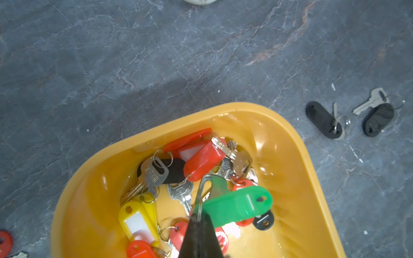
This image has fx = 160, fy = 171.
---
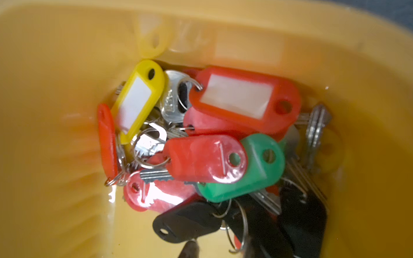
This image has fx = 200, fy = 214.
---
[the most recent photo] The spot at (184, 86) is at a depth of 10.1cm.
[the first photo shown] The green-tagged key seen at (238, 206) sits 8.9cm from the camera.
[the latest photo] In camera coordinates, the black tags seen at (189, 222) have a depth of 10.5cm.
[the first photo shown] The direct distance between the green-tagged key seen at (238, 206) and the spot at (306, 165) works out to 5.7cm.
